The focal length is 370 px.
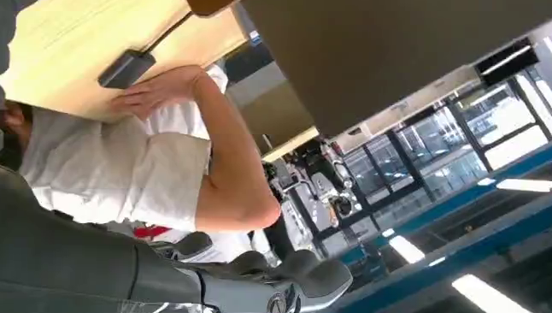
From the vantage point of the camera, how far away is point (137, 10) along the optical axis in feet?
1.343

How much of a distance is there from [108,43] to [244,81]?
104.58 inches

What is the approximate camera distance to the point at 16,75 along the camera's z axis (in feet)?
1.293

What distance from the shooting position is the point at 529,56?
2.959 m

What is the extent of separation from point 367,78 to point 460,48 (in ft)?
0.255

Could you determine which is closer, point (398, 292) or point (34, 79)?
point (34, 79)

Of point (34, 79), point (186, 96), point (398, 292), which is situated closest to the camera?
point (34, 79)

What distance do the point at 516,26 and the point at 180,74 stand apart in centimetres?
44.9

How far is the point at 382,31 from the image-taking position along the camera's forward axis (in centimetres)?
33.6

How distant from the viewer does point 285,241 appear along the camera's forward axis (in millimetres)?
2055

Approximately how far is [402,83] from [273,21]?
0.138 metres

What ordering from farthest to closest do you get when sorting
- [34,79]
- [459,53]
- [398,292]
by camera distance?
[398,292]
[34,79]
[459,53]

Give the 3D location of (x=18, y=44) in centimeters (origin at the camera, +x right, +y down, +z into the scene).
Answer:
(-25.8, -11.3, 35.4)

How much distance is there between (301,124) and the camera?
294.7cm

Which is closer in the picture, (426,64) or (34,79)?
(426,64)

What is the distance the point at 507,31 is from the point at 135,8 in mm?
362

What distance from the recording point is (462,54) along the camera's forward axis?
31.4cm

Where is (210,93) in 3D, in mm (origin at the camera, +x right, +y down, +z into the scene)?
(-108, -103, 603)

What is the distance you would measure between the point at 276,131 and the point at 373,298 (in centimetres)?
213.0

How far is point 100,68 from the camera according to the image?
473 mm

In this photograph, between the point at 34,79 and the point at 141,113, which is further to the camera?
the point at 141,113

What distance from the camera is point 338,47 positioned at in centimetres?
34.0

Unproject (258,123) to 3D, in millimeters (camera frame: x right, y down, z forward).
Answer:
(-145, -260, 2941)
